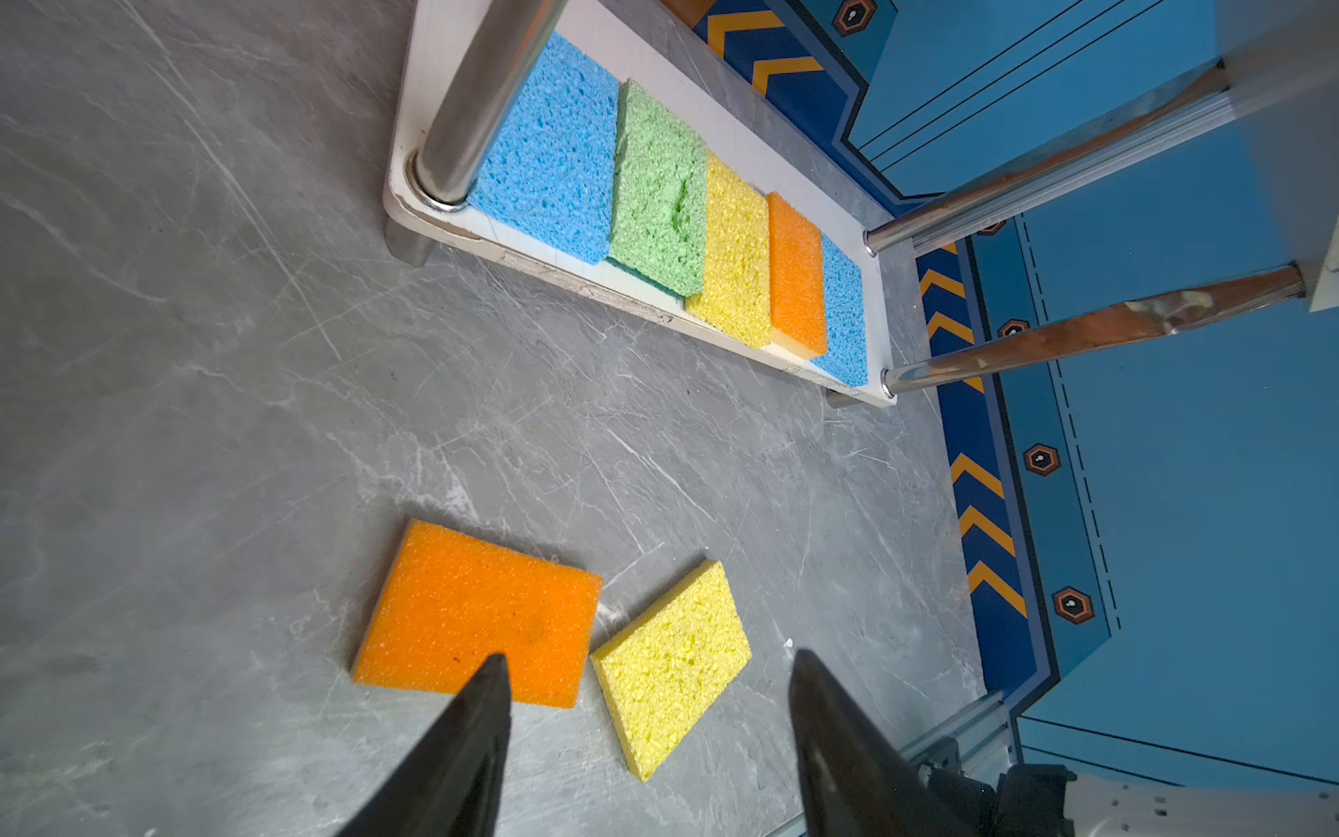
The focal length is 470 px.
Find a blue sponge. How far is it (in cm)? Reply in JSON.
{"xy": [546, 176], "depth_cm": 24.5}
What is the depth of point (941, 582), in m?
0.657
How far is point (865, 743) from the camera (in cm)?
6.9
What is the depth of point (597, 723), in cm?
29.2
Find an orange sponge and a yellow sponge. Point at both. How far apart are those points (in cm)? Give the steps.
Orange sponge: pixel (476, 600), depth ≈ 24.1 cm
Yellow sponge: pixel (671, 660), depth ≈ 31.7 cm
Difference across the image ≈ 12.3 cm
Depth difference = 31.7 − 24.1 = 7.6 cm
Distance = √(difference across the image² + depth difference²) = √(12.3² + 7.6²) = 14.5 cm
